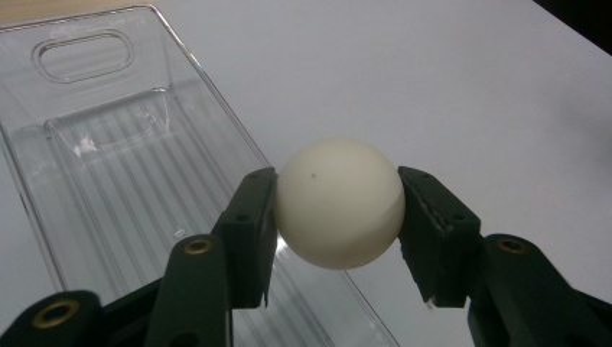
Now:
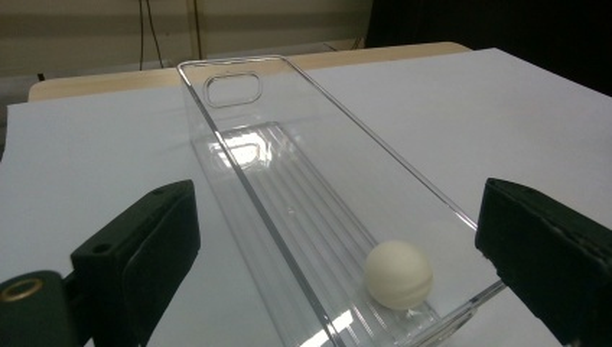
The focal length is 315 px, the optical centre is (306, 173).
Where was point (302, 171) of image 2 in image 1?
[198, 166]
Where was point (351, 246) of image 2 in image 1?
hidden
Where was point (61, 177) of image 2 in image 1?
out of view
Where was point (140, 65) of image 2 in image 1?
out of view
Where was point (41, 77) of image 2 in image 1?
out of view
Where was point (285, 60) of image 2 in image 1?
[154, 10]
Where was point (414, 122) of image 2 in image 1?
[348, 75]
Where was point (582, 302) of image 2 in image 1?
on the gripper
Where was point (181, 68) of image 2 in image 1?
out of view
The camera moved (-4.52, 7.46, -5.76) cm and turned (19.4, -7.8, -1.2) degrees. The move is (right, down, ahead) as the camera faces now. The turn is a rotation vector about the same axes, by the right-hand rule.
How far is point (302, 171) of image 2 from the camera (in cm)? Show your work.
Match in image 1: (198, 166)
Lens distortion: small
Corrected for the turn = (198, 166) rotated by (-19.4, 7.8, 1.2) degrees = (239, 273)
Parallax in y = 273 - 171 = 102 px
Pixels from centre = 273 - 173 = 100 px
Depth = (focal length * move down - pixels from centre * move ahead) / parallax = (315 * 7.46 - 100 * (-5.76)) / 102 = (2349.9 - (-576)) / 102 = 2925.9 / 102 = 28.7 cm
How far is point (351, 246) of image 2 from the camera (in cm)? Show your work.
Match in image 1: hidden, so can't triangulate
Estimated depth: about 23.1 cm
